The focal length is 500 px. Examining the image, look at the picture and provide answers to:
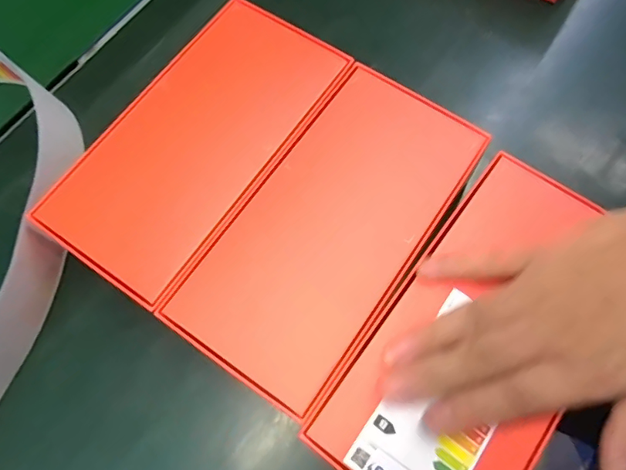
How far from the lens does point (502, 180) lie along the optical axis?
0.260 meters

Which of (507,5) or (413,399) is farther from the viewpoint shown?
(507,5)

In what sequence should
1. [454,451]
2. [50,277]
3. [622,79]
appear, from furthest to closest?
1. [622,79]
2. [50,277]
3. [454,451]

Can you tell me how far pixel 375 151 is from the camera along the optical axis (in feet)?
0.933

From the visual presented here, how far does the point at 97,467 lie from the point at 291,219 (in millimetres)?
186

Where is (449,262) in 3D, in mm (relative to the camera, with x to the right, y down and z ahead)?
(67, 13, 240)

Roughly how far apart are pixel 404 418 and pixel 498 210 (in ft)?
0.370

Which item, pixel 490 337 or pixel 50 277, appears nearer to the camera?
pixel 490 337

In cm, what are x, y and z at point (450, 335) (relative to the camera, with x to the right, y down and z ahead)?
(6.2, 4.5, 22.2)

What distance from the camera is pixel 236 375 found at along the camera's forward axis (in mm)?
235

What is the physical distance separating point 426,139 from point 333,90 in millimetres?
61

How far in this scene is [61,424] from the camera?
298 millimetres

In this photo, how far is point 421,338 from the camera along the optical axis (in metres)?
0.223

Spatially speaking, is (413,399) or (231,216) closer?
(413,399)

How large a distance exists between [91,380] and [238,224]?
135 millimetres

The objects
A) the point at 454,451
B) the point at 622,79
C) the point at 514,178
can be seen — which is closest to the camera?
the point at 454,451

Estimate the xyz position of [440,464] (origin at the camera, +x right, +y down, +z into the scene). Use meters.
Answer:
(0.056, 0.101, 0.216)

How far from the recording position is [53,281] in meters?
0.301

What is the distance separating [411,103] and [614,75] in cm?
18.8

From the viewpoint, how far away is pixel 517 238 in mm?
239

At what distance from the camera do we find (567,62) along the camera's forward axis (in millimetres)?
364

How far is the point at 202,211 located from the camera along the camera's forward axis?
0.281 metres

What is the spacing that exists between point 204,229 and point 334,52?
0.424 ft
